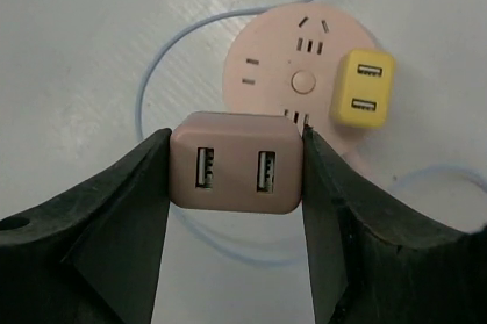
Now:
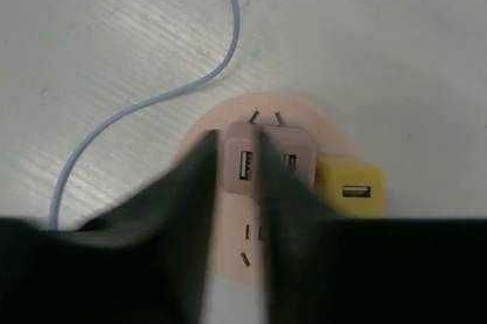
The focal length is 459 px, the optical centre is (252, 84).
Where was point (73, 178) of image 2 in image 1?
[173, 58]
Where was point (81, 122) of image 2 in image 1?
[190, 14]
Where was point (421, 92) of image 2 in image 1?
[484, 56]
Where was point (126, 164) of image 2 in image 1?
[219, 57]
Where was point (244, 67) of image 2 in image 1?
[337, 0]
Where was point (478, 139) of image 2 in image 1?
out of view
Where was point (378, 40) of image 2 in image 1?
[457, 3]
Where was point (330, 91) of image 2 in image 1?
[406, 36]
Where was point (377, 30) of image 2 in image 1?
out of view
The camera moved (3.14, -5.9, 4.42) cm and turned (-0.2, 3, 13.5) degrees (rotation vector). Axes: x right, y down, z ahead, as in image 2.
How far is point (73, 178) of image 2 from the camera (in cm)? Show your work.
Match in image 1: (173, 58)
Lens distortion: small
With the camera's turn undone = (173, 58) rotated by (0.2, -3, -13.5) degrees = (144, 78)
Disparity in y = 78 − 178 = -100 px
Pixels from centre = 78 − 84 = -6 px
Depth = (focal length × move down − pixels from centre × move ahead) ÷ disparity = (459 × (-5.9) − (-6) × 4.42) ÷ (-100) = (-2708.1 − (-26.52)) ÷ (-100) = -2681.58 ÷ (-100) = 26.8 cm
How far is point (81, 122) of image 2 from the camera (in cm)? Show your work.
Match in image 1: (190, 14)
Lens distortion: small
With the camera's turn undone = (190, 14) rotated by (0.2, -3, -13.5) degrees = (150, 31)
Disparity in y = 31 − 122 = -91 px
Pixels from centre = 31 − 84 = -53 px
Depth = (focal length × move down − pixels from centre × move ahead) ÷ disparity = (459 × (-5.9) − (-53) × 4.42) ÷ (-91) = (-2708.1 − (-234.26)) ÷ (-91) = -2473.84 ÷ (-91) = 27.2 cm
